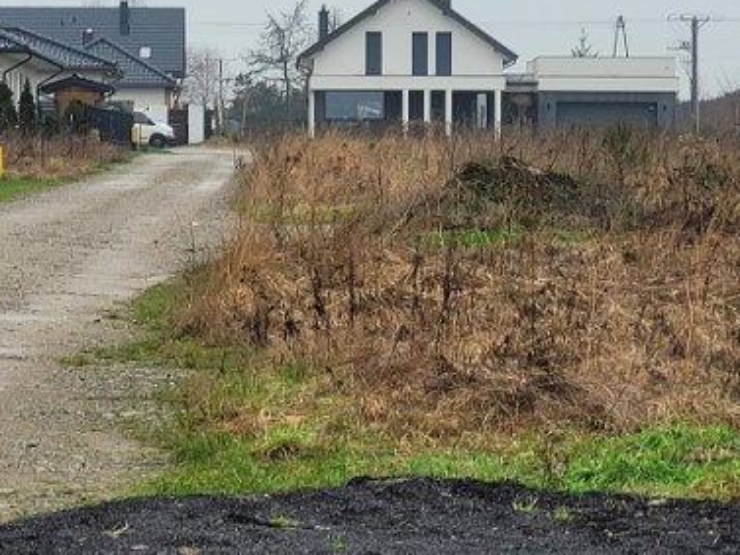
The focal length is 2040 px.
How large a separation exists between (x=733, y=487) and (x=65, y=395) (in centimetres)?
528

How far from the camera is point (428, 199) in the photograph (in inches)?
810

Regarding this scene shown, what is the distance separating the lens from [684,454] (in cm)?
943

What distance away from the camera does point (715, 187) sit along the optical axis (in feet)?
69.0

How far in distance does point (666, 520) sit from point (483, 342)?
4161mm

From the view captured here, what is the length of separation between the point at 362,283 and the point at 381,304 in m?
0.87

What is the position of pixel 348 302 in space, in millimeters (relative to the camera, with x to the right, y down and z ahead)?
(-149, 176, 14022)

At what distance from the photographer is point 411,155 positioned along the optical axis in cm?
2902

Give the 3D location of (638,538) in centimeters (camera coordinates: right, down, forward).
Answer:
(101, 98, 764)

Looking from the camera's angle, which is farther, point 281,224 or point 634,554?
point 281,224

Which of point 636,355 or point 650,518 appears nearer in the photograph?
point 650,518

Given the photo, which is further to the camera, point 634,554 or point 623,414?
point 623,414

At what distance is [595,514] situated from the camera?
26.7 feet

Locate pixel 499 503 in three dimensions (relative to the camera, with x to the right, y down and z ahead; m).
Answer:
(0.54, 0.93, 8.43)

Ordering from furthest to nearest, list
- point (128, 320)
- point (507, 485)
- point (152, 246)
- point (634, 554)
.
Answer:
point (152, 246) > point (128, 320) > point (507, 485) > point (634, 554)

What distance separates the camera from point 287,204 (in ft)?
72.8

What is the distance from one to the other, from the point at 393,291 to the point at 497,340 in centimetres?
232

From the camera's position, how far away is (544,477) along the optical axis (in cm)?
914

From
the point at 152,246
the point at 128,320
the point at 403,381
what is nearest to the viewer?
the point at 403,381

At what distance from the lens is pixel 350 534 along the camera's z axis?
7.89 m

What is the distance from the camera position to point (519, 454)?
9.80 meters

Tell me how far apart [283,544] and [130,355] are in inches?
274

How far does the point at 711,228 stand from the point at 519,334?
5940 millimetres
